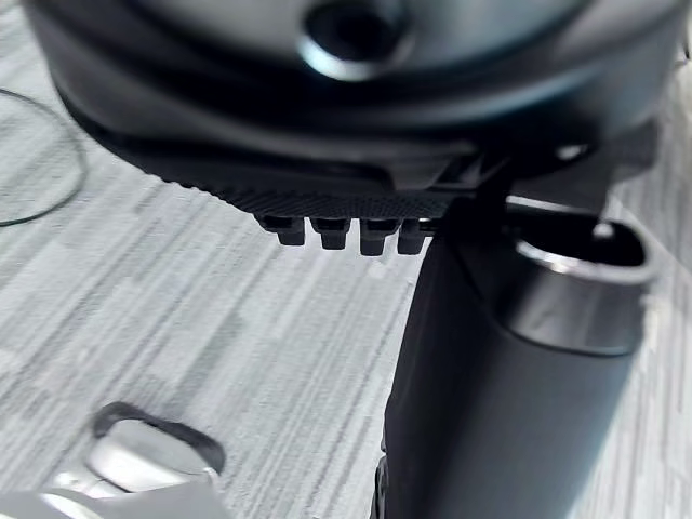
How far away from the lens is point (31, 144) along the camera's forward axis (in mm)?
571

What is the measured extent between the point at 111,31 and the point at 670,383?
168.6 centimetres

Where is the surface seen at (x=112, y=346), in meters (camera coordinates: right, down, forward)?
(-0.407, 0.116, 0.531)

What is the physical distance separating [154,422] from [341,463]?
32.9 centimetres

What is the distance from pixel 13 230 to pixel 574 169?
78.6cm

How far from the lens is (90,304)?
1.754 ft

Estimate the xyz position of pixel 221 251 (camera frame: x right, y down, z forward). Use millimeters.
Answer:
(-263, -47, 612)

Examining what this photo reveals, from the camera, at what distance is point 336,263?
682mm

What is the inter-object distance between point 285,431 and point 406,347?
0.596m

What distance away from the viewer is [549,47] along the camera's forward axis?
44mm

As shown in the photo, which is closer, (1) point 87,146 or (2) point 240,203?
(2) point 240,203

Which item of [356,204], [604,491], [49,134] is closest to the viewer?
[356,204]

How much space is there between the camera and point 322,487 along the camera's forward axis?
1.917 ft

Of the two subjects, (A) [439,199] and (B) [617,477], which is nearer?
(A) [439,199]

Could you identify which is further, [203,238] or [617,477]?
[617,477]

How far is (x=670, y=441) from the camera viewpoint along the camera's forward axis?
3.613ft

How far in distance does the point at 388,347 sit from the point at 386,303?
96mm

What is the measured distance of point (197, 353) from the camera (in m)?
0.564

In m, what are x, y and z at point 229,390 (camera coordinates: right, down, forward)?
(-0.228, 0.201, 0.566)

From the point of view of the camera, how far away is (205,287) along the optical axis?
59.2 cm

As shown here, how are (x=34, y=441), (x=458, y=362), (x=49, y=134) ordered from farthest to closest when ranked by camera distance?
(x=49, y=134) > (x=34, y=441) > (x=458, y=362)

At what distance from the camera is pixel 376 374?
2.184ft

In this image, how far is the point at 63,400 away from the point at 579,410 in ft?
2.239
